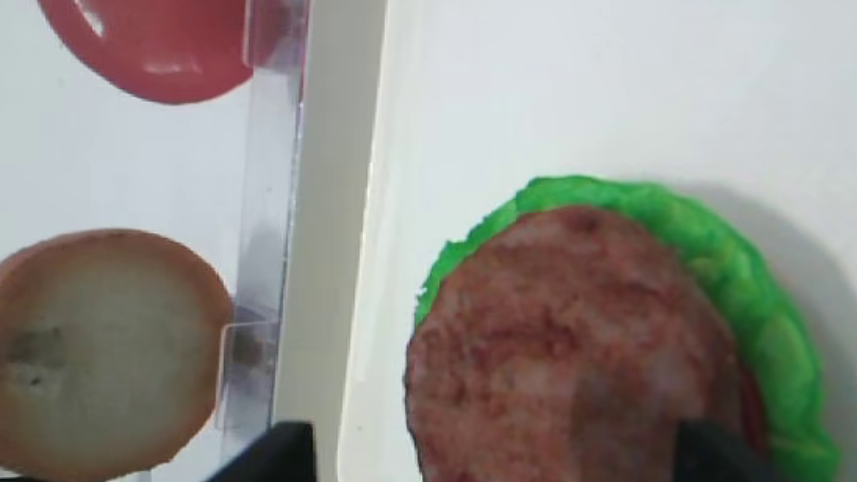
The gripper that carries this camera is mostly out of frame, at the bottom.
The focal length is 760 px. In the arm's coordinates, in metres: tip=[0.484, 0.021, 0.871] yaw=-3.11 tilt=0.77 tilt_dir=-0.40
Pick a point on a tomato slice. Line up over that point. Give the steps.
Tomato slice: at (155, 25)
Spot straight below the gripper: (617, 430)
Offset right in the image ≈ -0.164 m
Offset up in the image ≈ 0.104 m
Image right, in the arm's axes = (cos(yaw), sin(yaw)) = (cos(-3.11), sin(-3.11)) = (-1.000, -0.032)
Image up, in the arm's axes = (-sin(yaw), cos(yaw)) = (0.032, -1.000)
Move = offset right × image right + offset up × image up = -0.164 × (-1.000, -0.032) + 0.104 × (0.032, -1.000) = (0.167, -0.099) m
Goal = tip + move = (0.484, 0.021) + (0.167, -0.099) = (0.651, -0.078) m
Length of the move = √(0.167² + (-0.099)²) = 0.194 m
Lined up before the move (within 0.02 m)? 0.194 ≥ 0.02, so no
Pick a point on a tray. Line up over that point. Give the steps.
Tray: at (809, 99)
Spot straight below the gripper: (617, 430)
Offset right in the image ≈ 0.017 m
Offset up in the image ≈ 0.069 m
Image right, in the arm's axes = (cos(yaw), sin(yaw)) = (cos(-3.11), sin(-3.11)) = (-1.000, -0.032)
Image up, in the arm's axes = (-sin(yaw), cos(yaw)) = (0.032, -1.000)
Move = offset right × image right + offset up × image up = 0.017 × (-1.000, -0.032) + 0.069 × (0.032, -1.000) = (-0.015, -0.070) m
Goal = tip + move = (0.484, 0.021) + (-0.015, -0.070) = (0.469, -0.049) m
Length of the move = √((-0.015)² + (-0.070)²) = 0.072 m
Lined up before the move (within 0.02 m)? 0.072 ≥ 0.02, so no
